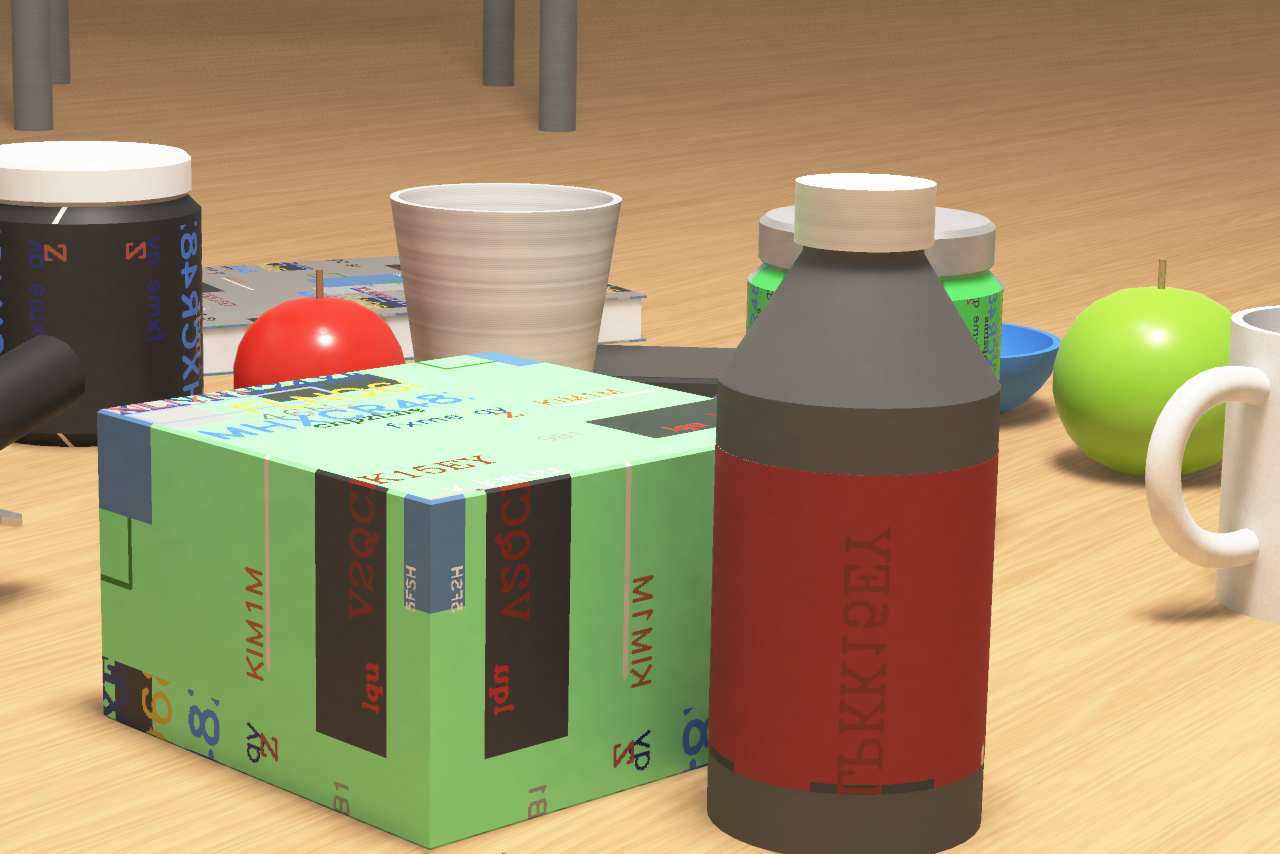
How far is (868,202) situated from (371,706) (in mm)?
152

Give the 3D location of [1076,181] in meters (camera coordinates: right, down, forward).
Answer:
(0.284, -0.160, 1.820)

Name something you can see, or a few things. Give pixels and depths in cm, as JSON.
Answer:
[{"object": "cup", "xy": [506, 269], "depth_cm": 98.4}, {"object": "jar", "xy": [103, 271], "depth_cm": 96.6}]

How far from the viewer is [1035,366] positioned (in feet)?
3.387

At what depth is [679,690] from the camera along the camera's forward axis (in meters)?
0.644

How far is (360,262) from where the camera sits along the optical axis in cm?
128.4

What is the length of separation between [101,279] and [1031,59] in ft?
6.579

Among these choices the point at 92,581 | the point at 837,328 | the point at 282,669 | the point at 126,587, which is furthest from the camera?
the point at 92,581

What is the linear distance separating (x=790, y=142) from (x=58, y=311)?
3.655ft

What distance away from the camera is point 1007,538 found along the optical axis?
0.877m

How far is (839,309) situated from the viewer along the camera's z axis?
1.918 feet

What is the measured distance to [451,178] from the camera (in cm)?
177.2

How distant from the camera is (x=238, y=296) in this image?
118.3 cm

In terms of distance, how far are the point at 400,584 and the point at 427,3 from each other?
308.4 centimetres

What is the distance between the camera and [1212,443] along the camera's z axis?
3.092ft

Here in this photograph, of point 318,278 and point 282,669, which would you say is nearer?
point 282,669

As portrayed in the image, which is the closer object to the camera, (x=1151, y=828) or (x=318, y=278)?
(x=1151, y=828)

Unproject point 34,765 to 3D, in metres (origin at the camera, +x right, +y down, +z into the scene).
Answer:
(-0.140, 0.078, 0.648)
